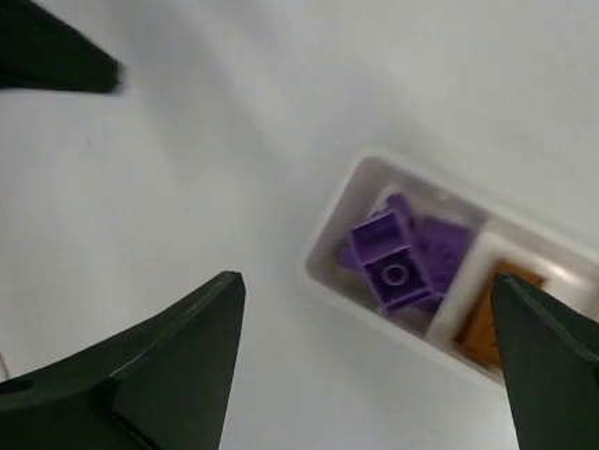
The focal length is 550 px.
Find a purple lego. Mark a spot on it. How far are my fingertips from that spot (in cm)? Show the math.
Where the fingertips would meet: at (366, 282), depth: about 14.9 cm
Purple lego: at (441, 238), depth: about 36.6 cm
Ahead = object depth - fingertip depth = 36.6 - 14.9 = 21.7 cm
Right of the fingertips: about 4.7 cm
Down from the fingertips: about 0.2 cm
Distance = sqrt(ahead^2 + right^2 + down^2) = sqrt(21.7^2 + 4.7^2 + 0.2^2) = 22.2 cm
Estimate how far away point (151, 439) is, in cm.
8.6
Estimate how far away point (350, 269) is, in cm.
37.2
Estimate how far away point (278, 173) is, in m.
0.420
